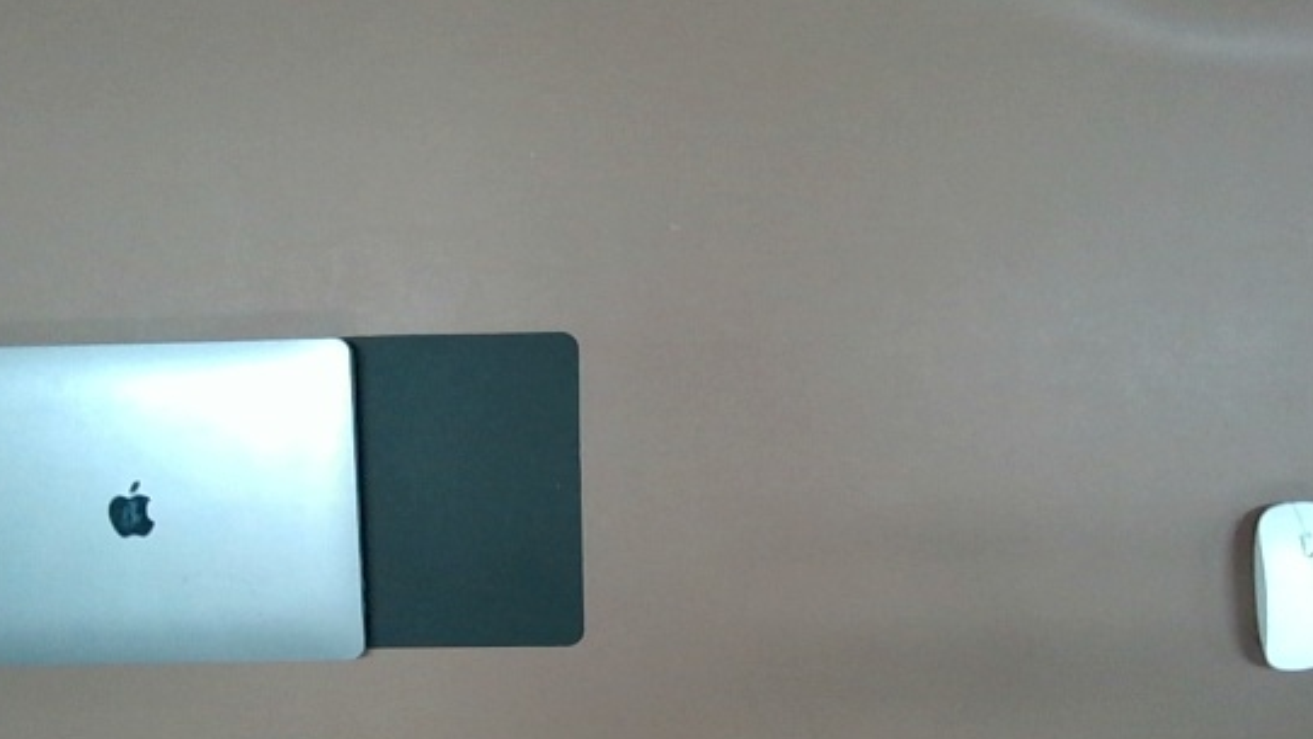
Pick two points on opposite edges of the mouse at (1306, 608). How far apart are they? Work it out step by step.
Real size ~ 11.1 cm
Edge pixels: (1298, 501), (1311, 668)
Apparent size = sqrt((1311 - 1298)**2 + (668 - 501)**2) = 168 px
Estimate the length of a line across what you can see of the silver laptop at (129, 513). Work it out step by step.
Real size ~ 20.8 cm
Edge pixels: (125, 344), (133, 659)
Apparent size = sqrt((133 - 125)**2 + (659 - 344)**2) = 315 px
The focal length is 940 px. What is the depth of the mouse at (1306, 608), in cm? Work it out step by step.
Distance = focal length * real size / apparent size = 940 * 11.1 / 168 = 62.1 cm
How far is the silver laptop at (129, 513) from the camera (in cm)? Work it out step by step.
Distance = focal length * real size / apparent size = 940 * 20.8 / 315 = 62.1 cm
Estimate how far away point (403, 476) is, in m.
0.62
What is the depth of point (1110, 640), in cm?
63.2
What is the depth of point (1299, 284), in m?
0.61
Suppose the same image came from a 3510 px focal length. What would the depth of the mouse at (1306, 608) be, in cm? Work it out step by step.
Distance = focal length * real size / apparent size = 3510 * 11.1 / 168 = 231.9 cm
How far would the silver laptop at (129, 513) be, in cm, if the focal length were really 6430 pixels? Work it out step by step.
Distance = focal length * real size / apparent size = 6430 * 20.8 / 315 = 424.6 cm
